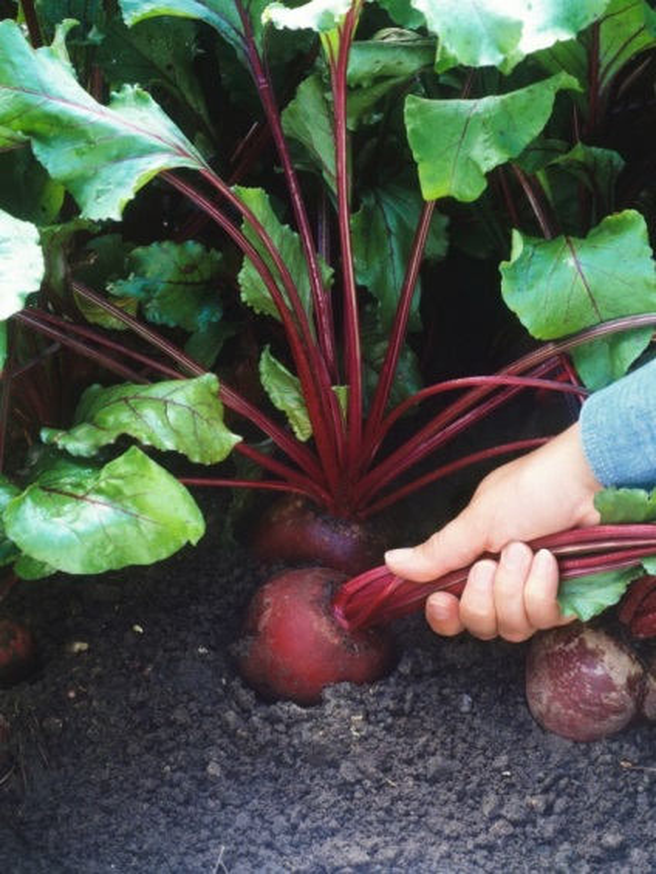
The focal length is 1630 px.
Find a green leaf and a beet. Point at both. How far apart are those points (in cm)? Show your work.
Green leaf: pixel (152, 419), depth ~ 89.7 cm
Beet: pixel (307, 639), depth ~ 99.9 cm
Offset across the image ~ 15.8 cm
Depth offset = 99.9 - 89.7 = 10.2 cm
Total distance = sqrt(offset across the image**2 + depth offset**2) = sqrt(15.8**2 + 10.2**2) = 18.8 cm
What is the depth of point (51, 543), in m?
0.838
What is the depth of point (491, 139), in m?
0.869
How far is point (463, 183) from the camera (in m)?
0.866
